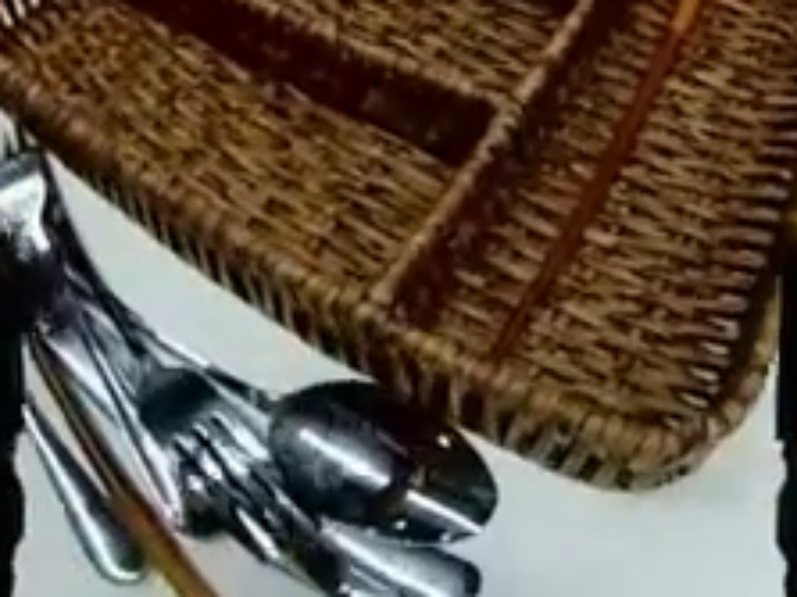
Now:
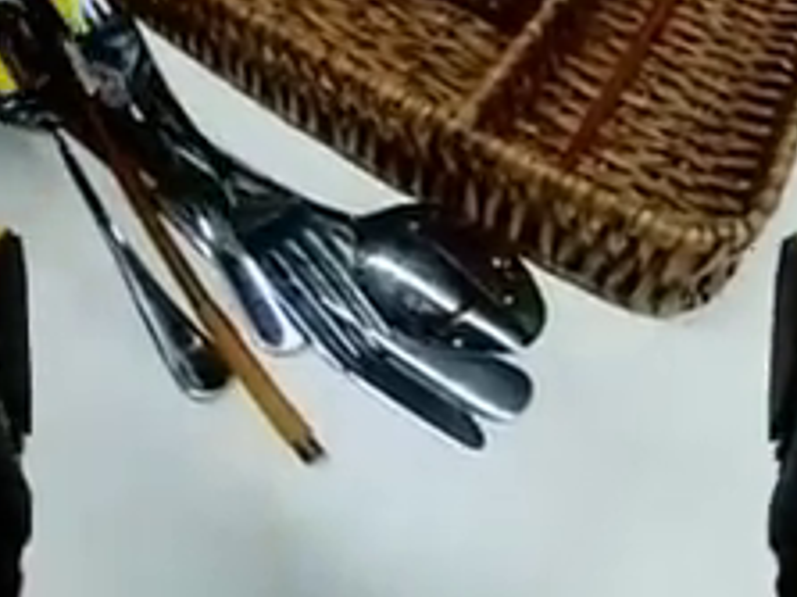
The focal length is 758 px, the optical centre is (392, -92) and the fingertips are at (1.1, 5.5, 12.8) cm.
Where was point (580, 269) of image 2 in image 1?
[532, 451]
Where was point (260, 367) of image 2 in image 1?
[178, 551]
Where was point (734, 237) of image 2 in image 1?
[708, 435]
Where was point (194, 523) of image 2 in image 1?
out of view
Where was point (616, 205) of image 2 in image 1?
[561, 401]
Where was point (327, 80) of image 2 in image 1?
[228, 250]
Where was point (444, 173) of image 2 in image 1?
[365, 353]
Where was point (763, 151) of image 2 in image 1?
[755, 287]
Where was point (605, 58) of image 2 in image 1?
[566, 188]
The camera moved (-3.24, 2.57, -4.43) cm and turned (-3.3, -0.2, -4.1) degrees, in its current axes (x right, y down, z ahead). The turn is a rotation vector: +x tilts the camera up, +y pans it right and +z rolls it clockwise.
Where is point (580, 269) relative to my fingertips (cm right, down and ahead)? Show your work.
Match in image 1: (532, 451)
Lens distortion: too large to triangulate
Estimated depth ≈ 22.2 cm
Right of the camera ≈ 6.2 cm
Down from the camera ≈ 11.8 cm
From the fingertips = (right, down, depth) - fingertips = (6.2, 11.8, 22.2) - (1.1, 5.5, 12.8) = (5.1, 6.3, 9.4) cm
Would closing now pinch that exact spot? no
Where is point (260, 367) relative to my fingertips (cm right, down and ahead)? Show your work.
Match in image 1: (178, 551)
Lens distortion: too large to triangulate
Estimated depth ≈ 20.7 cm
Right of the camera ≈ -4.2 cm
Down from the camera ≈ 14.7 cm
From the fingertips = (right, down, depth) - fingertips = (-4.2, 14.7, 20.7) - (1.1, 5.5, 12.8) = (-5.3, 9.2, 7.9) cm
Would closing now pinch that exact spot? no
